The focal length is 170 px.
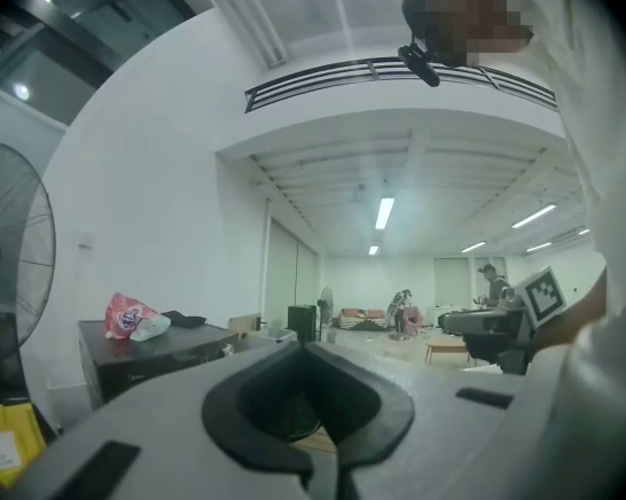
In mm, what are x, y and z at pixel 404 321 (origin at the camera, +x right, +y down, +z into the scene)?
(2908, 2240, 4912)

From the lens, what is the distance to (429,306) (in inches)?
221.41

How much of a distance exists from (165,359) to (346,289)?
6.337 meters

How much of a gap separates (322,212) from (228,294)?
2.559m

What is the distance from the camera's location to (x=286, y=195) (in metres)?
3.008

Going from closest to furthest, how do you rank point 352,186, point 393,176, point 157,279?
point 157,279, point 393,176, point 352,186

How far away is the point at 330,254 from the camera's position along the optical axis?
6800 millimetres

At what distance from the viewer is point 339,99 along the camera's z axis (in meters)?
1.234

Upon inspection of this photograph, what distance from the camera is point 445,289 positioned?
5.711m

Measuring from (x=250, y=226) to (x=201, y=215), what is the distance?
0.797 meters

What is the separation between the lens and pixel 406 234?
14.910 feet

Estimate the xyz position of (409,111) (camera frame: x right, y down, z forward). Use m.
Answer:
(0.778, -1.100, 1.086)

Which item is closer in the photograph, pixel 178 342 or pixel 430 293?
pixel 178 342

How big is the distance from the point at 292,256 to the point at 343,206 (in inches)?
64.37

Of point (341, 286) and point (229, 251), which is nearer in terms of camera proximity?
point (229, 251)

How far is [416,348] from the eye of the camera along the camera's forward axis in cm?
342.9

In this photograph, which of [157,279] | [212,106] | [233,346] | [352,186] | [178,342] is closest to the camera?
[178,342]

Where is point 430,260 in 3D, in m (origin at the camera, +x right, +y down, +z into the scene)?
(4.538, 0.386, 6.022)

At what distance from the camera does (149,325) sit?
449mm

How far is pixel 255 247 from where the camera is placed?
228.6 centimetres

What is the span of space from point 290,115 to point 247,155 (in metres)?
0.621

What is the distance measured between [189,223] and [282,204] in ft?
6.158
